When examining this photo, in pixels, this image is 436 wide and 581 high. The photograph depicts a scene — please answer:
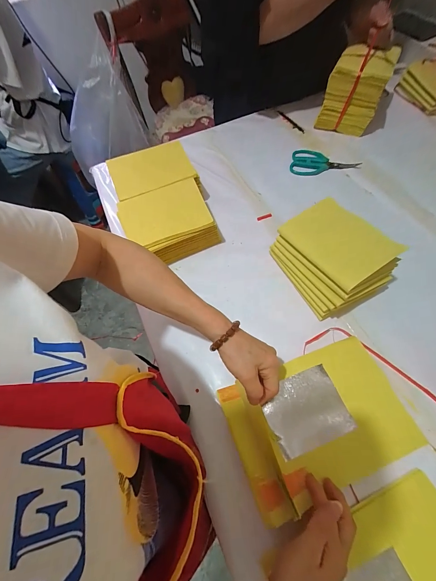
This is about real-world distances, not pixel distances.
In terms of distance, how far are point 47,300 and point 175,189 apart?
15.21 inches

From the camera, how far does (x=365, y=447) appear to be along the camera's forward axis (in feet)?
1.107

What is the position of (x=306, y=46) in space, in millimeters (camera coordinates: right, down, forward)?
(311, -861, 923)

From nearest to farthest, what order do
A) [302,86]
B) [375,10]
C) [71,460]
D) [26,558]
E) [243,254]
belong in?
[26,558] < [71,460] < [243,254] < [375,10] < [302,86]

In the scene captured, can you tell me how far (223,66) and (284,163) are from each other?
72.9 cm

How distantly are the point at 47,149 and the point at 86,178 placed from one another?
0.199 meters

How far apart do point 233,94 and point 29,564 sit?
1.455 meters

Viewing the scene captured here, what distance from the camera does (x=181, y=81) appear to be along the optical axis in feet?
3.797

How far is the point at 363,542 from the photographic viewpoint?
0.302 metres

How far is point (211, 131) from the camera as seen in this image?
2.380ft

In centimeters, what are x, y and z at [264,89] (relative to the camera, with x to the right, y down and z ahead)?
(19.6, -85.8, 111.3)

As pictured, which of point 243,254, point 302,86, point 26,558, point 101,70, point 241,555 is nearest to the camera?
point 26,558

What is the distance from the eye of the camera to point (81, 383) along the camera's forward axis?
15.6 centimetres

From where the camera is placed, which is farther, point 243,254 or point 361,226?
point 243,254

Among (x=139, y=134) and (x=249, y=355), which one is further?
(x=139, y=134)

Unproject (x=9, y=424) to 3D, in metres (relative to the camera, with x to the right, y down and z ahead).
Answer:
(-0.105, 0.068, 0.132)

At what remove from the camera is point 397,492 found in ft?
1.072

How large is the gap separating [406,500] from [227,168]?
683 millimetres

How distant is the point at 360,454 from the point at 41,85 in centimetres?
155.0

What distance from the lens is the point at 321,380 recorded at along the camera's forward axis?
1.226ft

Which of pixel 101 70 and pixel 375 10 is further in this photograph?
pixel 101 70

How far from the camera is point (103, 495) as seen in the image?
141mm

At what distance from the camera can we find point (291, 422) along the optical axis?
34.8cm
